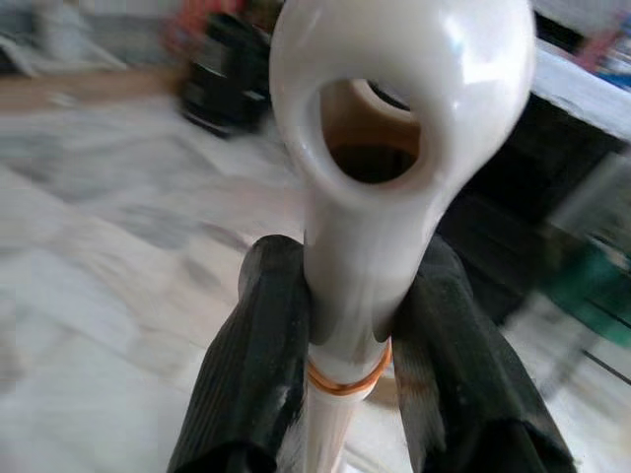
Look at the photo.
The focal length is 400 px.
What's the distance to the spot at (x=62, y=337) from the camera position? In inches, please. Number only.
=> 32.7
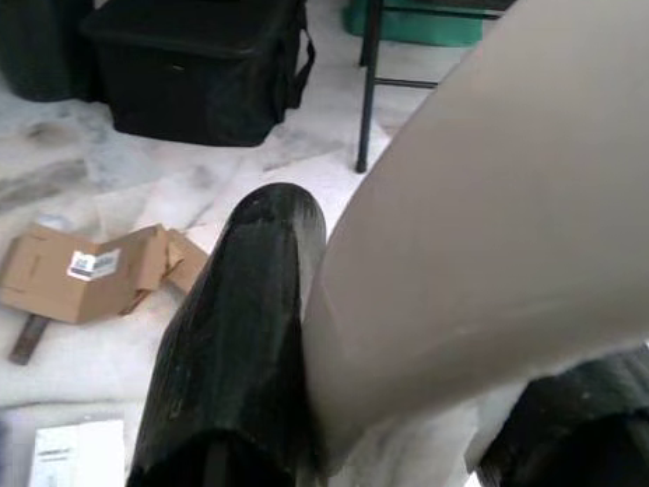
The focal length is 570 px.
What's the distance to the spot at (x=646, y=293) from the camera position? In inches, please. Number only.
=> 2.2
